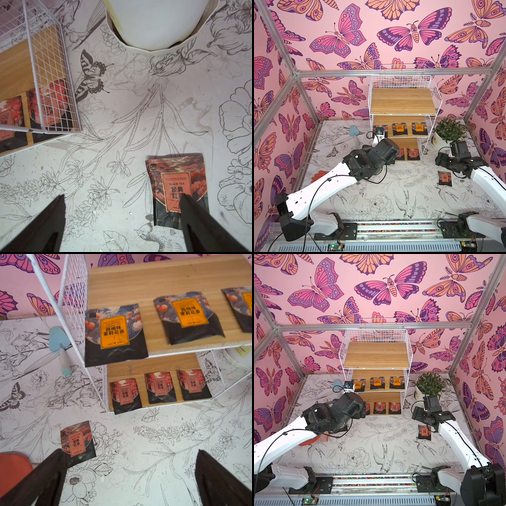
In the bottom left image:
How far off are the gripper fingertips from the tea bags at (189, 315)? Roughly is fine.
~19 centimeters
